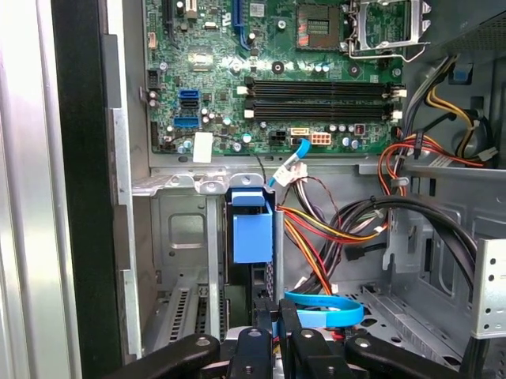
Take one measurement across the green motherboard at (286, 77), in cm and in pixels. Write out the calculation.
Real span ≈ 24.5 cm
Opposite edges: (146, 77), (401, 77)
Apparent span = 401 - 146 = 255 px
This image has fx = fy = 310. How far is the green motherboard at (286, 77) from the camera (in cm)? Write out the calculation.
Distance = focal length × real span / apparent span = 310 × 24.5 / 255 = 29.8 cm
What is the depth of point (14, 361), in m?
0.319
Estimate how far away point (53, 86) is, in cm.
29.2
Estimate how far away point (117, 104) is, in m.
0.141
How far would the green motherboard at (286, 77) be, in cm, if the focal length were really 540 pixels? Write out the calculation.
Distance = focal length × real span / apparent span = 540 × 24.5 / 255 = 51.9 cm
